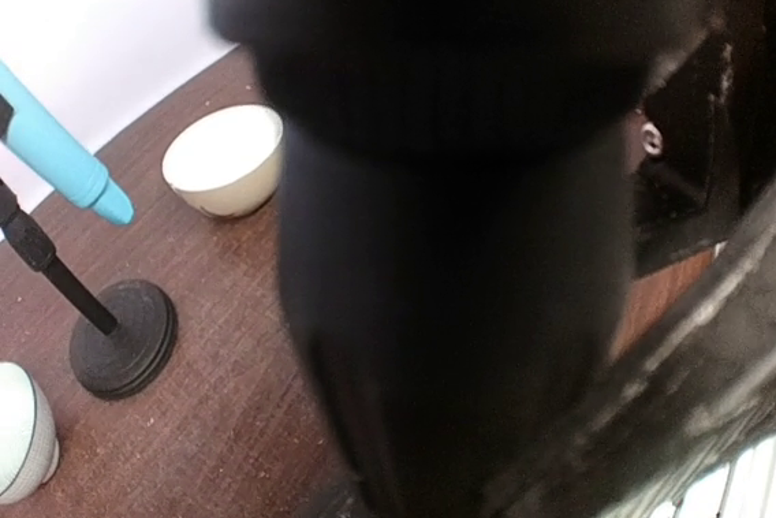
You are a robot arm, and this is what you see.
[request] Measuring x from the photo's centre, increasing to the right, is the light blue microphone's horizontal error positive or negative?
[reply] negative
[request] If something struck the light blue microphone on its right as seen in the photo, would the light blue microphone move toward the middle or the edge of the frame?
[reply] the edge
